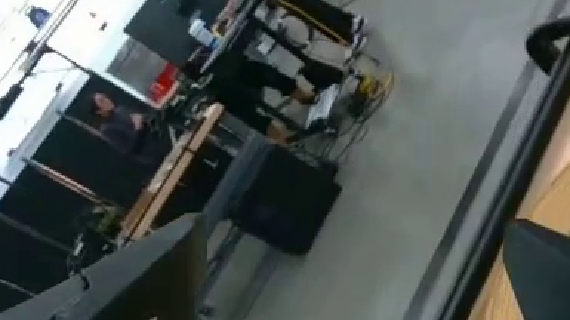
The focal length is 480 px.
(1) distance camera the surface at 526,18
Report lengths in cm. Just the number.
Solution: 210.6
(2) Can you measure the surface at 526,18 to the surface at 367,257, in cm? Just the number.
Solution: 130.7
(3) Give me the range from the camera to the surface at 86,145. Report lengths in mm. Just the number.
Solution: 3678
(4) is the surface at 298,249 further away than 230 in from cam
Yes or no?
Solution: No.
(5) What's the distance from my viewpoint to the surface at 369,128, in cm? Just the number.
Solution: 280.6
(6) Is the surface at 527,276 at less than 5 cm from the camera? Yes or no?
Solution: No.
